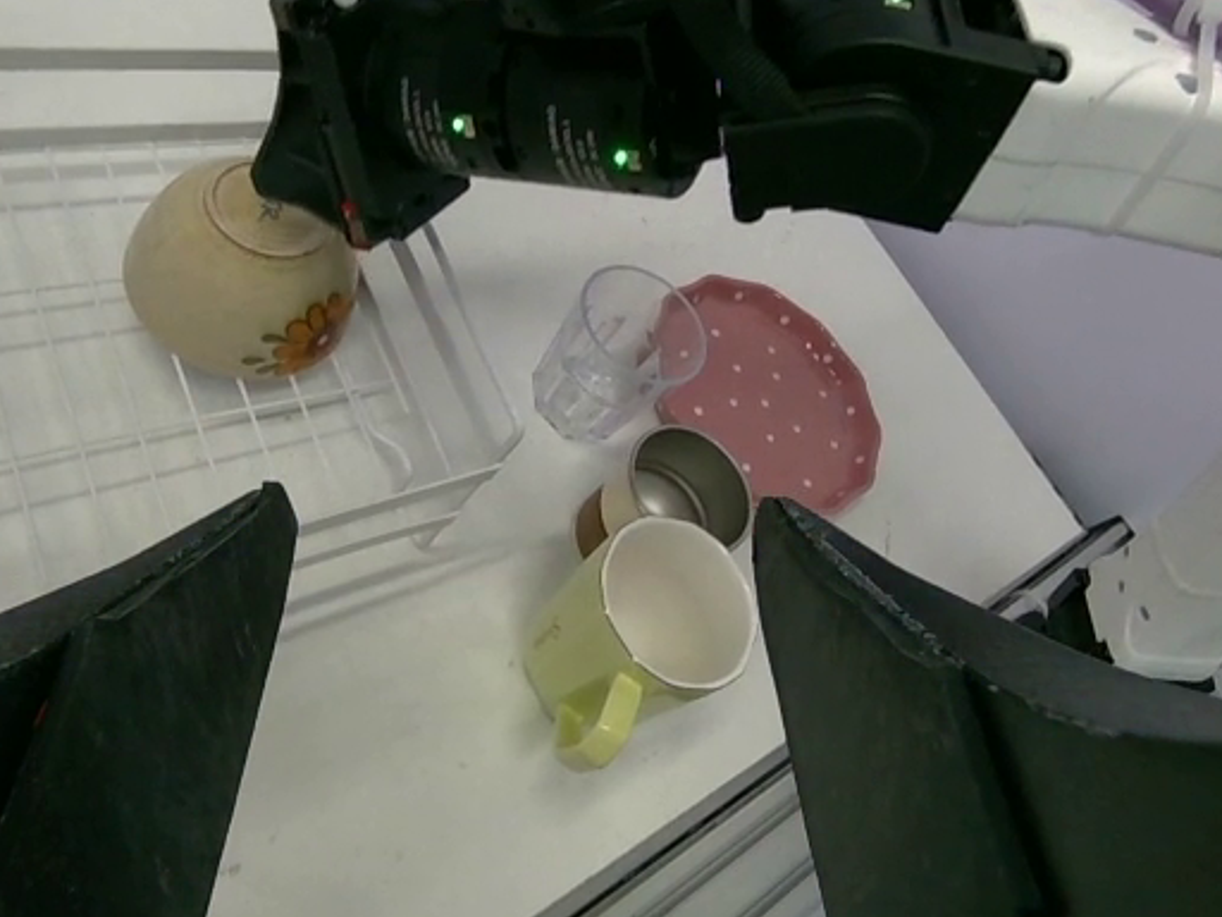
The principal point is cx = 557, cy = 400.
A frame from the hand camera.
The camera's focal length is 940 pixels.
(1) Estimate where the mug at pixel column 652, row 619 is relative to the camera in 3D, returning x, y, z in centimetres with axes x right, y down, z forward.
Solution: (4.7, 10.9, 46.4)
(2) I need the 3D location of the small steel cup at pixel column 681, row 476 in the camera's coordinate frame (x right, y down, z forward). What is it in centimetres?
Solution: (7.3, 4.5, 55.2)
